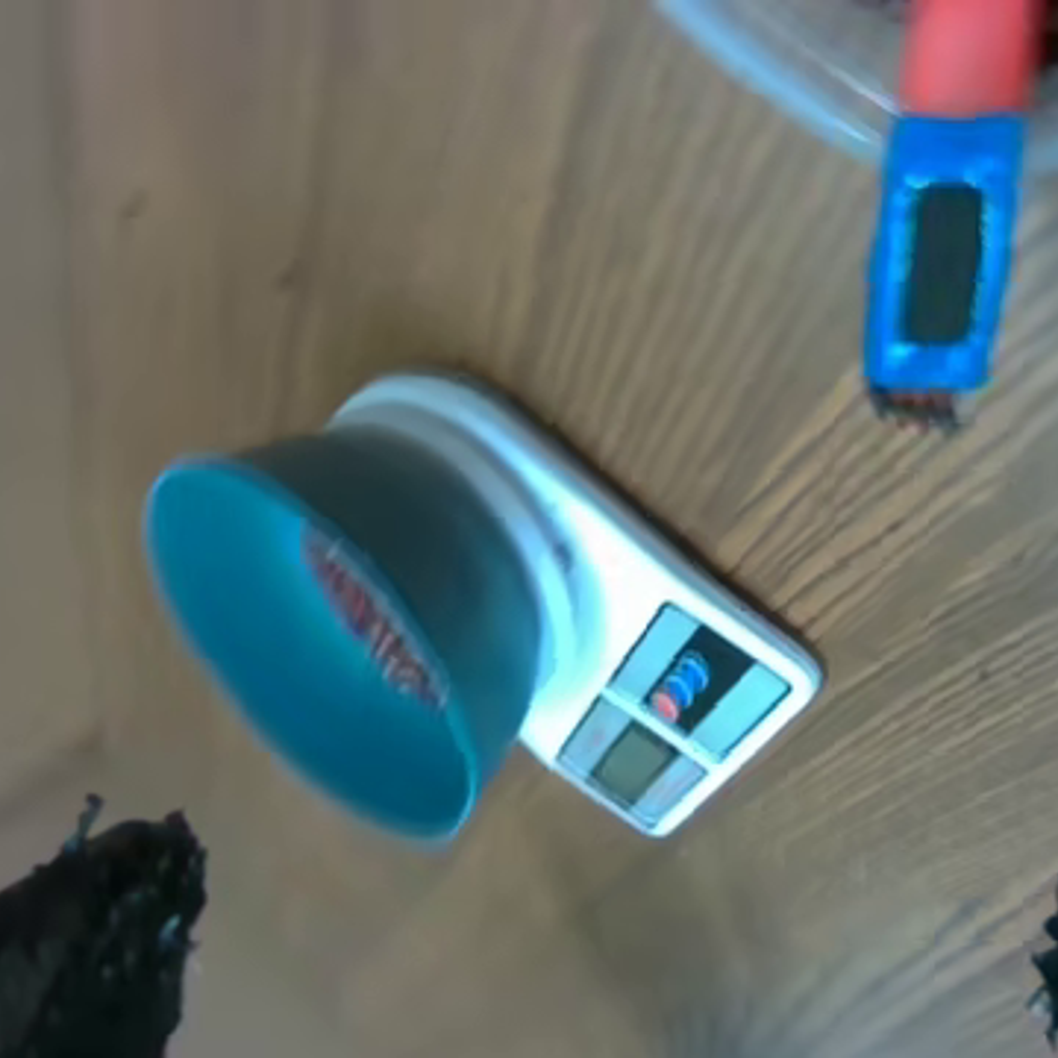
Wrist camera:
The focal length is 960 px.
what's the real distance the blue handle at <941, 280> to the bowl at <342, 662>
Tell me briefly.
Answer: Roughly 34.5 cm.
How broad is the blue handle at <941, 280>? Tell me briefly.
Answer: I'd estimate 2.2 cm.
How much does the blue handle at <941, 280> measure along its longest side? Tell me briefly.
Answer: around 4.5 cm
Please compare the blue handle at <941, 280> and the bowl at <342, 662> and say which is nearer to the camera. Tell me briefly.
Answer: The blue handle is closer.
